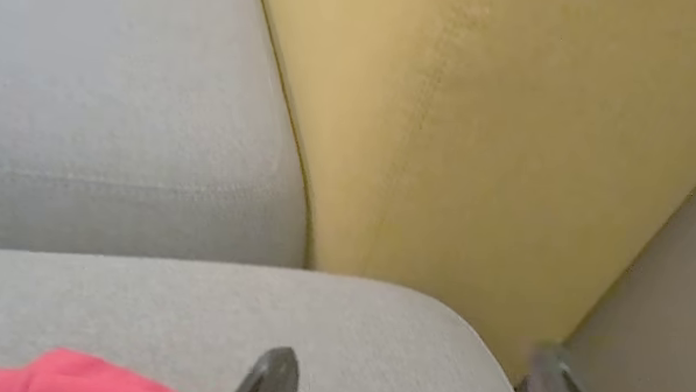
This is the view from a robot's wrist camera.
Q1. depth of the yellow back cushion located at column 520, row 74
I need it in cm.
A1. approx. 38.7 centimeters

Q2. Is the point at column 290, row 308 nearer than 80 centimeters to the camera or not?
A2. yes

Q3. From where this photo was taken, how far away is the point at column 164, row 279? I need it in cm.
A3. approx. 36.3 centimeters

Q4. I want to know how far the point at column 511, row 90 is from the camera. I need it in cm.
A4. approx. 39.4 centimeters

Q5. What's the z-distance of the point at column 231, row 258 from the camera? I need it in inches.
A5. approx. 19.5 inches

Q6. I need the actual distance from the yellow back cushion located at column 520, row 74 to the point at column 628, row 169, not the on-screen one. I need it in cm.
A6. approx. 13.7 centimeters

